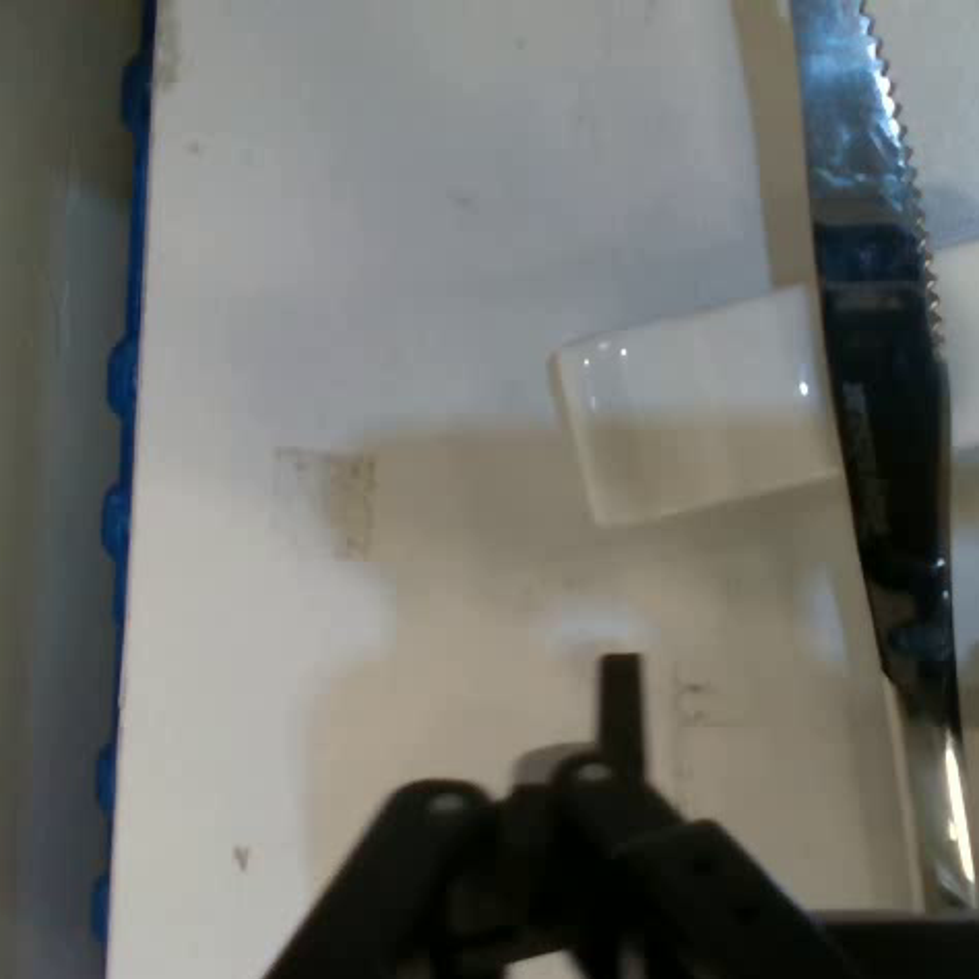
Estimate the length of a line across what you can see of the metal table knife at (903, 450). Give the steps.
Actual size ≈ 1.5 cm
Edge pixels: (844, 458), (948, 445)
Size in the image = √((948 − 844)² + (458 − 445)²) = 105 px
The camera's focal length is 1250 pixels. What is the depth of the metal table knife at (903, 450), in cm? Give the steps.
Distance from the camera = focal length × actual size ÷ size in the image = 1250 × 1.5 ÷ 105 = 17.9 cm
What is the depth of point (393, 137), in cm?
22.1
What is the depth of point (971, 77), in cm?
20.4
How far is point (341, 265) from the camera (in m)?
0.23
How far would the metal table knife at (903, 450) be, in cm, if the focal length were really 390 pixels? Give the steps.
Distance from the camera = focal length × actual size ÷ size in the image = 390 × 1.5 ÷ 105 = 5.6 cm
